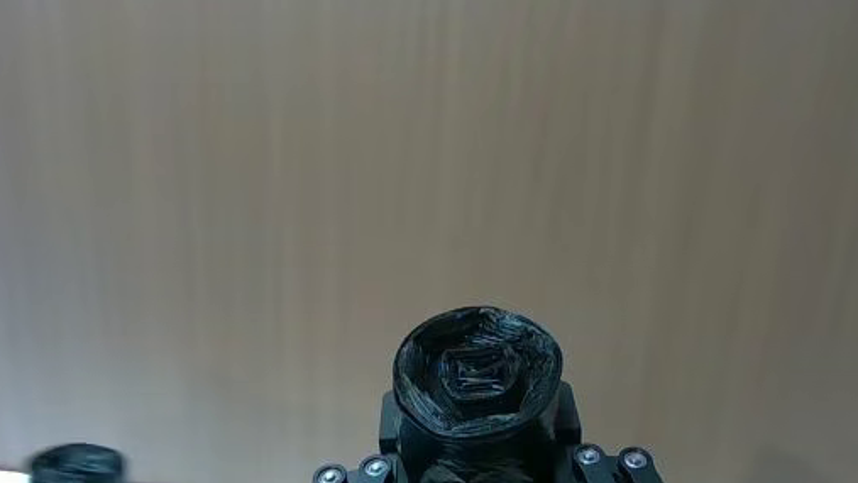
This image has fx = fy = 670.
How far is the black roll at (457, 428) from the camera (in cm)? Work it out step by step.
True size ≈ 3.1 cm
Edge pixels: (400, 428), (552, 428)
Size in the image = 552 - 400 = 152 px
Depth = focal length · true size / size in the image = 670 · 3.1 / 152 = 13.7 cm
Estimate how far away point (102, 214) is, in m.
0.474
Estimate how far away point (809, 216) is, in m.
0.436
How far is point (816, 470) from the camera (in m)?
0.495
